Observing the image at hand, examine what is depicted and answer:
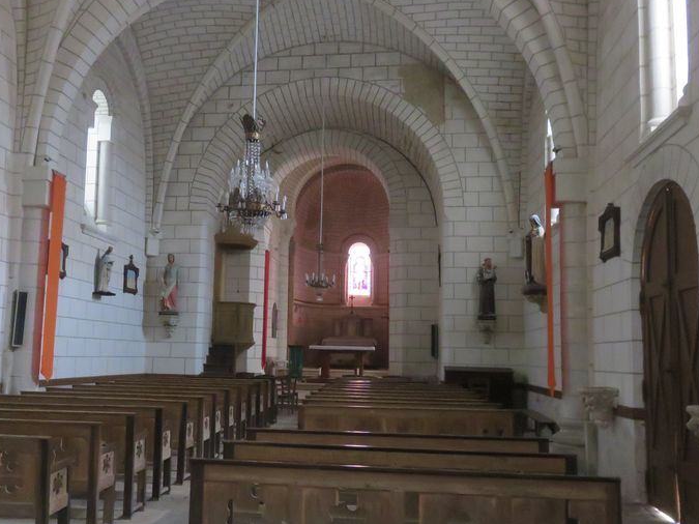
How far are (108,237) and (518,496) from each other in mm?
9985

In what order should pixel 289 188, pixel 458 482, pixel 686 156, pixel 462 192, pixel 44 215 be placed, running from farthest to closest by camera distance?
pixel 289 188
pixel 462 192
pixel 44 215
pixel 686 156
pixel 458 482

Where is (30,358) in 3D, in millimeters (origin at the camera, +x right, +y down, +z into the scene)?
(-4062, 1234, 8779)

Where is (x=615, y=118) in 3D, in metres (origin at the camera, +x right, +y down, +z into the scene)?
(2.82, -1.52, 7.69)

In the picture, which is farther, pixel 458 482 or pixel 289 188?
pixel 289 188

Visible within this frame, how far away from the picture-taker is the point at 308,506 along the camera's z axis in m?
3.32

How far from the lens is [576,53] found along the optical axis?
8.63m

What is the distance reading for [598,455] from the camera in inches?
307

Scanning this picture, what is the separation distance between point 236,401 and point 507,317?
6220 mm

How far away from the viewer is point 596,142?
27.8 ft

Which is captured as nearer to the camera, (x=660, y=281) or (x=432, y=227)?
(x=660, y=281)

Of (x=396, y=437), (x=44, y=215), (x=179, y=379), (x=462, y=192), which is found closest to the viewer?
(x=396, y=437)

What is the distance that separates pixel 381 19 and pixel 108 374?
315 inches

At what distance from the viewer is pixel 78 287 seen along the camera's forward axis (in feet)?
35.1

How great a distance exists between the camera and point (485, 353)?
42.6ft

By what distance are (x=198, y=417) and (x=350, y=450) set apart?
10.3ft

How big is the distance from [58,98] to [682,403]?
8.06 meters

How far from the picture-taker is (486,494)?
321 centimetres

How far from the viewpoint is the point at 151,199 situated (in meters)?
13.8

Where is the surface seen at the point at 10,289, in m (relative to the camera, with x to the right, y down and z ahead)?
(-4.34, 0.35, 8.82)

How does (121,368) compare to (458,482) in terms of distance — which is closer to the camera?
(458,482)

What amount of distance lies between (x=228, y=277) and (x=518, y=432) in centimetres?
886

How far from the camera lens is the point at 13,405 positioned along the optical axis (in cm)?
608
